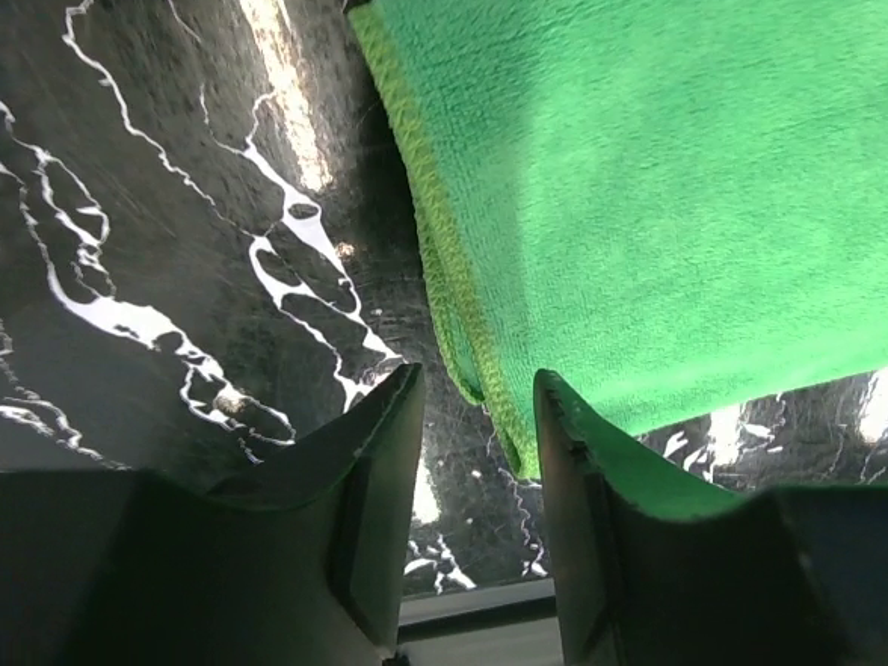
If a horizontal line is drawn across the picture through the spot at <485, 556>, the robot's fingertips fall above it.
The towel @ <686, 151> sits 0.078 m from the gripper's fingertips.
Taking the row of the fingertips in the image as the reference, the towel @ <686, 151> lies above it.
